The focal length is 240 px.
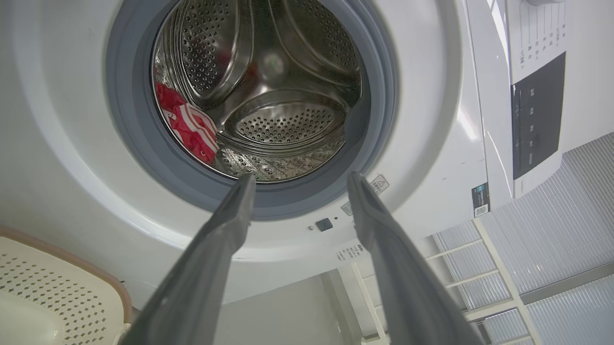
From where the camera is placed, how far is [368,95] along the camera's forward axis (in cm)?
29.1

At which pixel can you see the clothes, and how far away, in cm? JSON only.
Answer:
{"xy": [187, 126], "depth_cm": 45.7}

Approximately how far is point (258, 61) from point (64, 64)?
1.407 feet

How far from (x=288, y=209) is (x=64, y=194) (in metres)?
0.319

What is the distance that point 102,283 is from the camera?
364 millimetres

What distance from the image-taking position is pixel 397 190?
35.6 cm

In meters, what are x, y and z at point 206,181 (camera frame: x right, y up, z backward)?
(-0.161, -0.026, -0.388)

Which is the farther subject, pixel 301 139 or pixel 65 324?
pixel 301 139

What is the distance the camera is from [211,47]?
0.610m

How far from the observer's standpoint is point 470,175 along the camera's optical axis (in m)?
0.331

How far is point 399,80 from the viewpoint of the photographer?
277mm

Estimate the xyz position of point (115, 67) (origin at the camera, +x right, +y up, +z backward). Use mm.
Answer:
(-211, 110, -256)

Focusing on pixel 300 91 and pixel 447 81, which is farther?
pixel 300 91

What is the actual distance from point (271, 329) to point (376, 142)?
910 millimetres

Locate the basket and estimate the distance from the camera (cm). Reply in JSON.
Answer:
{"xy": [48, 282], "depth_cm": 34.6}

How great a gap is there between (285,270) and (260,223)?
0.106m

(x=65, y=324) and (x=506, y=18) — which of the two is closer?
(x=506, y=18)

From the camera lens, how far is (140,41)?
0.828ft

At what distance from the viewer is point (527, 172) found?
343 millimetres
